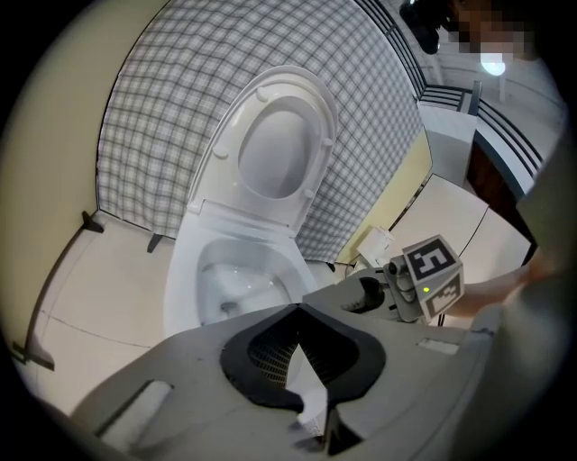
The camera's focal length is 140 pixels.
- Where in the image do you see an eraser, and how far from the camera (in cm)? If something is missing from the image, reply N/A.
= N/A
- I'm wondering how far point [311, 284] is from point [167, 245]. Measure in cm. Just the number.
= 82.3
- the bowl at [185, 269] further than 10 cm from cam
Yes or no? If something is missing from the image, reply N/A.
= Yes.
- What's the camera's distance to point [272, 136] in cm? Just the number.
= 37.1
